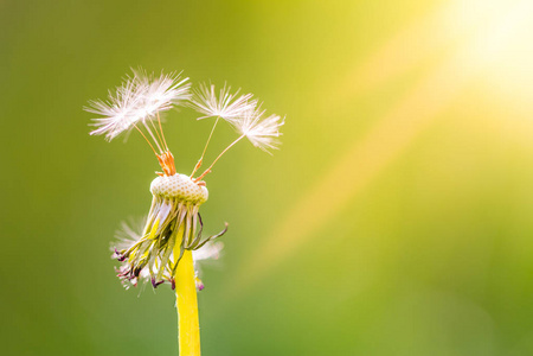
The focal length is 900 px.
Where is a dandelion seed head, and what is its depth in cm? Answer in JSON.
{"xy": [179, 189], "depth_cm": 15.8}
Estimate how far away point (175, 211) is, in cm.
16.0
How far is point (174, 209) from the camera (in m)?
0.160
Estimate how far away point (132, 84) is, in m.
0.191
